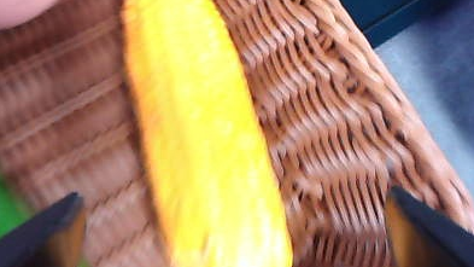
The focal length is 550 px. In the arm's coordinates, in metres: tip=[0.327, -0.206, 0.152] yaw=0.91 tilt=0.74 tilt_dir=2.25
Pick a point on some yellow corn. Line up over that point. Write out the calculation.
Yellow corn: pixel (204, 181)
Going straight down, the gripper lands at: (197, 230)
Offset right in the image: about 0.001 m
Offset up in the image: about 0.016 m
Image right, in the arm's axes = (cos(yaw), sin(yaw)) = (cos(0.91), sin(0.91)) = (0.614, 0.790)
Image up, in the arm's axes = (-sin(yaw), cos(yaw)) = (-0.790, 0.614)
Move = offset right * image right + offset up * image up = 0.001 * (0.614, 0.790) + 0.016 * (-0.790, 0.614) = (-0.012, 0.011) m
Goal = tip + move = (0.327, -0.206) + (-0.012, 0.011) = (0.315, -0.195) m
Length of the move = sqrt((-0.012)^2 + 0.011^2) = 0.016 m
Lined up to begin with (within 0.02 m)? 0.016 < 0.02, so yes
